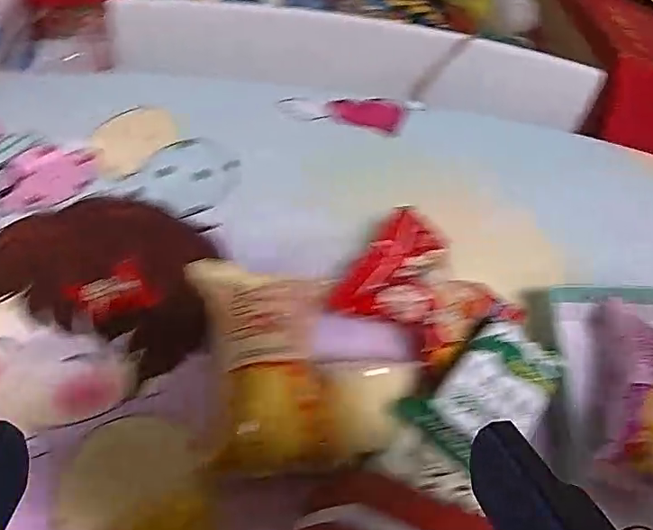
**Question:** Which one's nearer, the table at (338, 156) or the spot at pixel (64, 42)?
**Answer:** The table at (338, 156).

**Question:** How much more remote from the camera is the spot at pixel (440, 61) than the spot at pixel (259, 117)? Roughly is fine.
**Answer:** Around 54 millimeters.

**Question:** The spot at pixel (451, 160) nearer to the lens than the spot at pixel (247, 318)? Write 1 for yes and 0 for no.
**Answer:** 0

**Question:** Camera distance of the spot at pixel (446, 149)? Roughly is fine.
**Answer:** Around 366 millimeters.

